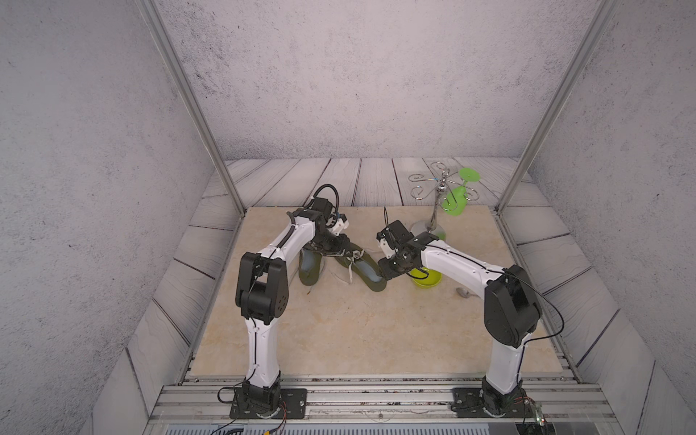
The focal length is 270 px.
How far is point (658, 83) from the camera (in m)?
0.610
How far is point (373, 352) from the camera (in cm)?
84.1
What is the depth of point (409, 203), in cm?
126.6
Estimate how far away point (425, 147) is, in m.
1.048
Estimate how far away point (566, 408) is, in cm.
74.1
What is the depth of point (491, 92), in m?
0.892
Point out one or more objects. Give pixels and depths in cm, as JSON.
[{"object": "green plastic wine glass", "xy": [457, 204], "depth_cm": 102.0}, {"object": "aluminium base rail", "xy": [360, 400], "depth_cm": 75.9}]
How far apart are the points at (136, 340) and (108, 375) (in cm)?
8.8
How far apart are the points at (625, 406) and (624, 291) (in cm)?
29.7
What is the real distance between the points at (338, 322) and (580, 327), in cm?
74.9
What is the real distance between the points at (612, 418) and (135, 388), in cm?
123.7
